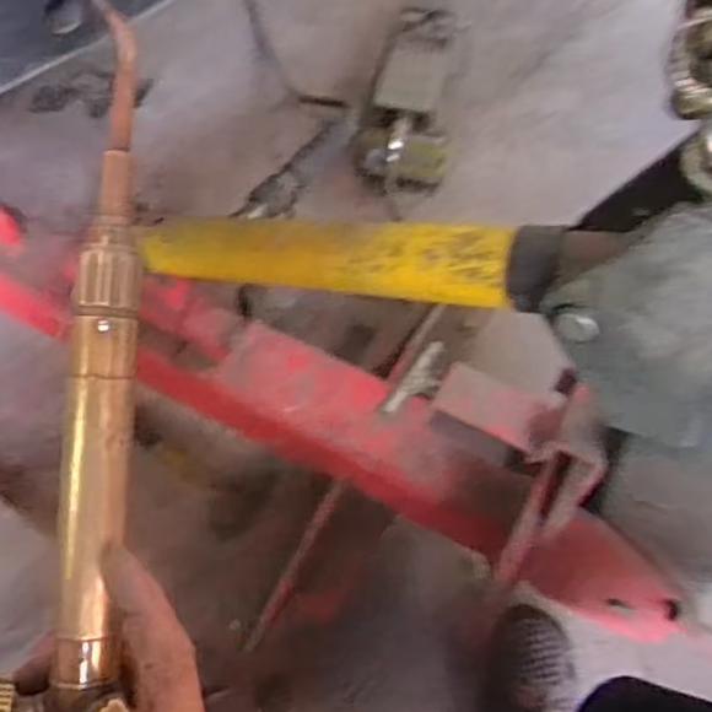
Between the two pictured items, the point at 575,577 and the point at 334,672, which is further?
the point at 334,672

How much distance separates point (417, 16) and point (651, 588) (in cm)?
86.7

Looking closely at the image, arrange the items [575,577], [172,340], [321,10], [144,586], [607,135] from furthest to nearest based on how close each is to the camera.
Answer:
[321,10]
[607,135]
[172,340]
[575,577]
[144,586]

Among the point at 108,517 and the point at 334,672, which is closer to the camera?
the point at 108,517

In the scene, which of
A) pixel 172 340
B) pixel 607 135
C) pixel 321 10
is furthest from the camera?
pixel 321 10

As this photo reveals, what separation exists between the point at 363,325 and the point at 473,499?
333 mm

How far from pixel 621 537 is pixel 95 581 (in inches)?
18.32

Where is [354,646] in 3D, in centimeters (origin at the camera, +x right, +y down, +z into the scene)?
(-0.2, 31.2, 81.3)

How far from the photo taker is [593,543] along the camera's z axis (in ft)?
2.134

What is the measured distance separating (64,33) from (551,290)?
0.312 meters

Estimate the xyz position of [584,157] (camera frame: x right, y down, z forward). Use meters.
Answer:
(0.354, -0.307, 1.170)

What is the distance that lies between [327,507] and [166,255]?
30.4cm

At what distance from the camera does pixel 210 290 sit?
2.543ft

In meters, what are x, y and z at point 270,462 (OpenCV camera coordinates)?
(-0.104, 0.130, 0.926)

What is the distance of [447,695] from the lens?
0.820m

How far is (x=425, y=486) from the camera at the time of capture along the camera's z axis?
2.483 ft

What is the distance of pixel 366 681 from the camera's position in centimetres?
81.0

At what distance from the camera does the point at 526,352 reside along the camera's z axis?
32.56 inches

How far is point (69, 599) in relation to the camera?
30.2 cm

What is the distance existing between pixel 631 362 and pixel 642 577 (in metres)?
0.288

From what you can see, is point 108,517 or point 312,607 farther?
point 312,607

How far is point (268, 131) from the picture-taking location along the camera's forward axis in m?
1.134

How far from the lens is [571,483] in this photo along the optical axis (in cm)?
61.1
